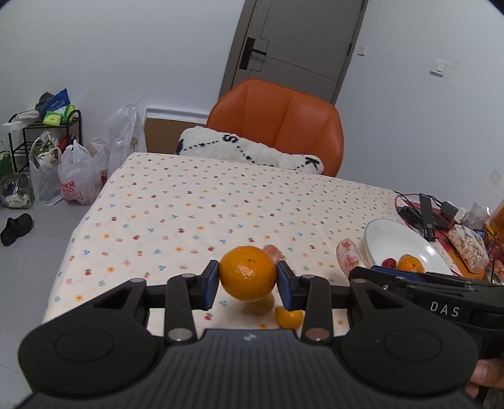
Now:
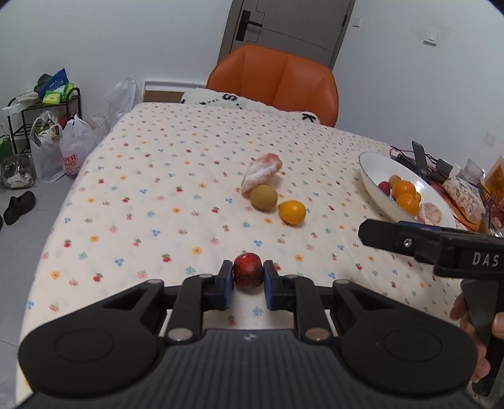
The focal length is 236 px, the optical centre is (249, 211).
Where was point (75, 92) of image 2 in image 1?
[75, 114]
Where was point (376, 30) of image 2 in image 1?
[382, 60]
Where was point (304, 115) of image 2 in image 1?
[307, 159]
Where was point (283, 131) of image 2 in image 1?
[285, 193]
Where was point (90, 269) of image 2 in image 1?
hidden
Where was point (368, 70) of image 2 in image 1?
[372, 102]
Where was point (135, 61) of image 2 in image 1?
[137, 86]
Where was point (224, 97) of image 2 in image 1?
[225, 138]
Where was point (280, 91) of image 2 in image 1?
[283, 130]
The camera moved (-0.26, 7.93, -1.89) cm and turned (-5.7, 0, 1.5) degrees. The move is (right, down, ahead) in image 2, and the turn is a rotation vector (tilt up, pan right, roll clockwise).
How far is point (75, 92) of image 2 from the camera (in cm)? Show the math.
In image 1: (75, 114)
Lens distortion: too large to triangulate
Estimated depth ≈ 116.3 cm
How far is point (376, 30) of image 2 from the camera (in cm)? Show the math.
In image 1: (382, 60)
Lens distortion: too large to triangulate
Estimated depth ≈ 104.7 cm
